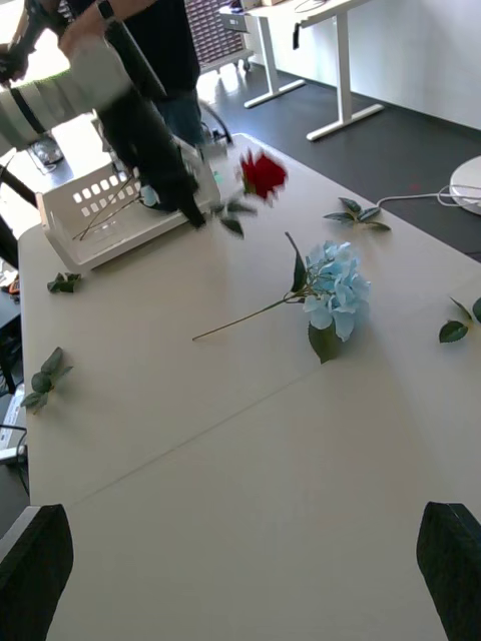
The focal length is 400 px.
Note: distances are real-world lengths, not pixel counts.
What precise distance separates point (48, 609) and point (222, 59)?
184.03 inches

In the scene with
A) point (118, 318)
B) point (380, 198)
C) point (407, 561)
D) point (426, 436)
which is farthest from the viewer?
point (380, 198)

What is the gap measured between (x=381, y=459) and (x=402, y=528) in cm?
7.3

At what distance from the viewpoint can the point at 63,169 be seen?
335.8cm

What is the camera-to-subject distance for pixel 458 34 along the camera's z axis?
2060 mm

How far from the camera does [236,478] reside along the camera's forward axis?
0.467 m

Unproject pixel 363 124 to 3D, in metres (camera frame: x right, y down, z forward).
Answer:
(0.875, -1.354, 2.679)

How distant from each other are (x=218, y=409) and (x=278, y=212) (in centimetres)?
46.9

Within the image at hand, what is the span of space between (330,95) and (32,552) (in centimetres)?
367.4

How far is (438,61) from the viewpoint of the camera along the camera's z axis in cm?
224.0

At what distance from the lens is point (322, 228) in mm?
757

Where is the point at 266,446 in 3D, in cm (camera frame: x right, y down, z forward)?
(3.8, 15.3, 48.5)

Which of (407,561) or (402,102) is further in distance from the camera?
(402,102)

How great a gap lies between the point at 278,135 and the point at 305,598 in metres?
3.035

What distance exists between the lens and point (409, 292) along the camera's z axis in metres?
0.595

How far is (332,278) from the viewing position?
545mm

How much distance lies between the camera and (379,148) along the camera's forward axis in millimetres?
2414

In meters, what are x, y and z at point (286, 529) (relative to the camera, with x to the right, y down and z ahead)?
(0.054, 0.221, 0.416)

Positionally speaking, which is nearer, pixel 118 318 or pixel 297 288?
pixel 297 288

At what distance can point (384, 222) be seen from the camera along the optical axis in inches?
28.47

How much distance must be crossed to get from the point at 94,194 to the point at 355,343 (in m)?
0.766

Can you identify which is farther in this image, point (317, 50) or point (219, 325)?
point (317, 50)

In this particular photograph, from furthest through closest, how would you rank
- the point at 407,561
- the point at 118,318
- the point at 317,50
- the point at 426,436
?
the point at 317,50
the point at 118,318
the point at 426,436
the point at 407,561
